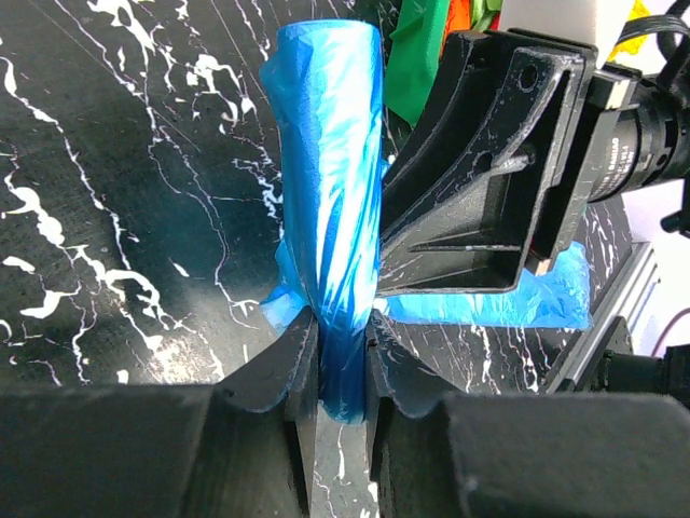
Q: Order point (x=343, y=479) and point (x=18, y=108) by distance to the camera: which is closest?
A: point (x=18, y=108)
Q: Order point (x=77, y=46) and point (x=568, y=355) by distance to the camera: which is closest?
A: point (x=77, y=46)
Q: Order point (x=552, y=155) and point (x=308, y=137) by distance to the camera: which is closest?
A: point (x=308, y=137)
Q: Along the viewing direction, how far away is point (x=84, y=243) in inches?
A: ~7.8 inches
